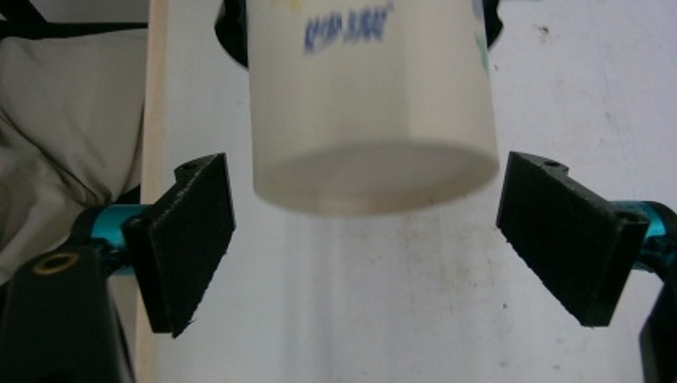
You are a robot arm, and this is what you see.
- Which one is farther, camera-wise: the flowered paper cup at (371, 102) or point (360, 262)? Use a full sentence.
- Of the flowered paper cup at (371, 102) and point (360, 262), the more distant from the viewpoint is point (360, 262).
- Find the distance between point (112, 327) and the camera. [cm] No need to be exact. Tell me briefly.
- In camera coordinates, point (112, 327) has a depth of 5 cm.
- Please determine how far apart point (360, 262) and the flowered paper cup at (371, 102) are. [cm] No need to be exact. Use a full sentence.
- The Euclidean distance from point (360, 262) to the flowered paper cup at (371, 102) measures 15 cm.
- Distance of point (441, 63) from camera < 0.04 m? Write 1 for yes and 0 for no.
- 0
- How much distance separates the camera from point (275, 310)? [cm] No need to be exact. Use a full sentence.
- Seen from the camera, point (275, 310) lies at a depth of 19 cm.
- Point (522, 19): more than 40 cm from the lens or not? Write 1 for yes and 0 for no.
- 0
